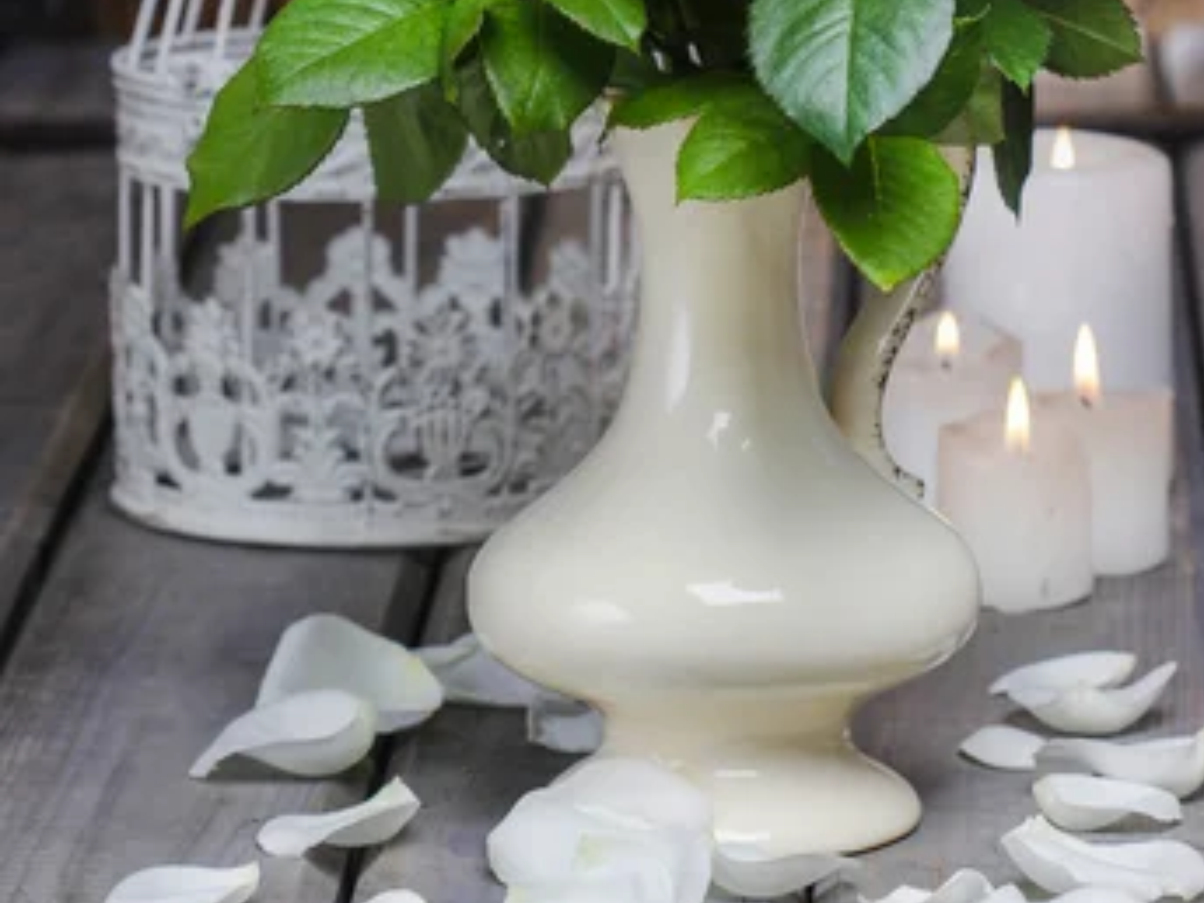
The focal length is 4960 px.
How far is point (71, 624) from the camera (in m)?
1.427
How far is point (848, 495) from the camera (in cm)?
122.7
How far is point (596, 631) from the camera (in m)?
1.207
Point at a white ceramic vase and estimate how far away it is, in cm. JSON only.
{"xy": [736, 540], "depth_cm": 121.1}
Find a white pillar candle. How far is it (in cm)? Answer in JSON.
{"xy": [1076, 260], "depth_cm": 161.5}
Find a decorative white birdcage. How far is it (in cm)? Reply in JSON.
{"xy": [330, 274], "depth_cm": 155.5}
